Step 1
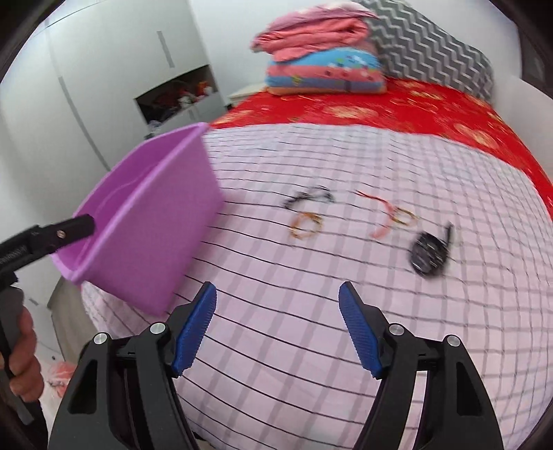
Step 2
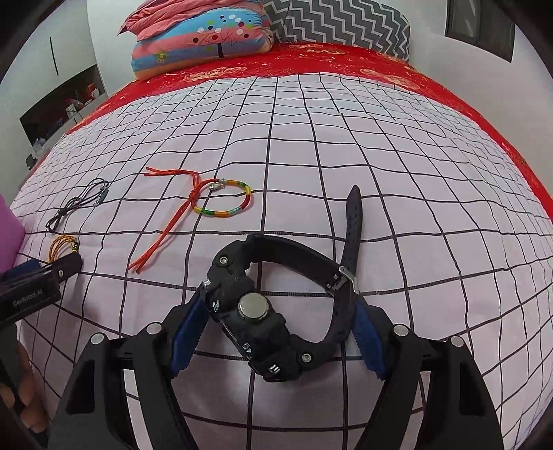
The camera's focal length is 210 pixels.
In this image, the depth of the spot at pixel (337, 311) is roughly 103mm.
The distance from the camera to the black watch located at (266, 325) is 67mm.
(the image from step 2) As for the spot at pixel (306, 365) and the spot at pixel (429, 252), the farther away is the spot at pixel (429, 252).
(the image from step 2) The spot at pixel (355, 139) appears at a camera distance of 208mm.
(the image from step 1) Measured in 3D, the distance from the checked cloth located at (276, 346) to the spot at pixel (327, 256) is 160mm.
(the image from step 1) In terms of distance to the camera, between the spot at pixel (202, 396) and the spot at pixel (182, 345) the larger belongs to the spot at pixel (202, 396).
